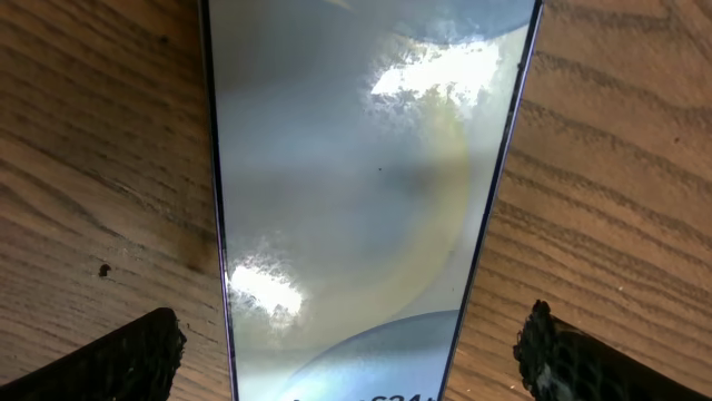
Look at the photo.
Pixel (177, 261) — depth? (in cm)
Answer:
~10.5 cm
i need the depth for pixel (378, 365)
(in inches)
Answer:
~4.8 in
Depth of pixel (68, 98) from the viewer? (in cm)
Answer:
~8.4 cm
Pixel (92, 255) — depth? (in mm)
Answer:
~102 mm
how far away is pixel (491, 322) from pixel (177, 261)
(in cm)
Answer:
~10.8 cm
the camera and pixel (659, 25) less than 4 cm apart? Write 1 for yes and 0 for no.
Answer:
0
